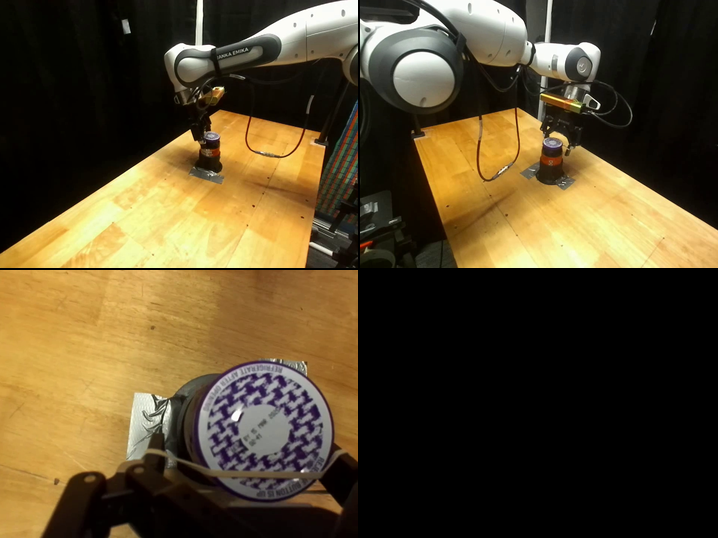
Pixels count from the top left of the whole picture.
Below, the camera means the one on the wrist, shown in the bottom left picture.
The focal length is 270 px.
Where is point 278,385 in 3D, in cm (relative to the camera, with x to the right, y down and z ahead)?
(4.3, -0.8, 11.7)

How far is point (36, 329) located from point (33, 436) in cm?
9.9

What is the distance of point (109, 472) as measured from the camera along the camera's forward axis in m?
0.249

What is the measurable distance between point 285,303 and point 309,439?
190 mm

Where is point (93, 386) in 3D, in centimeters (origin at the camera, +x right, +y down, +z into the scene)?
(-7.9, -1.7, 25.6)

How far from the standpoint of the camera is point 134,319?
0.853 feet

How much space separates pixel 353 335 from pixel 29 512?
34.2cm

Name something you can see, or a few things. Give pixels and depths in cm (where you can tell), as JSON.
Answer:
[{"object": "glossy lid", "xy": [263, 430], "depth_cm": 11.4}, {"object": "table", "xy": [39, 363], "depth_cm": 25.7}, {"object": "rubber band", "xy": [263, 474]}]

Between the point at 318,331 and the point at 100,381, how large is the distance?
211 millimetres

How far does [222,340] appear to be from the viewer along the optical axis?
0.259 m

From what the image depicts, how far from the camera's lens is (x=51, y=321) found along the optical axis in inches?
10.24

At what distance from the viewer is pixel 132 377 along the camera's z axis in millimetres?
256

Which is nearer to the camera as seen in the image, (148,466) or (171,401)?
(148,466)

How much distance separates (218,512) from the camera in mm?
84

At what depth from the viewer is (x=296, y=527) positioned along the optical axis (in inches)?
3.35

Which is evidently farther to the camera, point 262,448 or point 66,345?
point 66,345

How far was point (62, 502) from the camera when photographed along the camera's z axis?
0.095 m
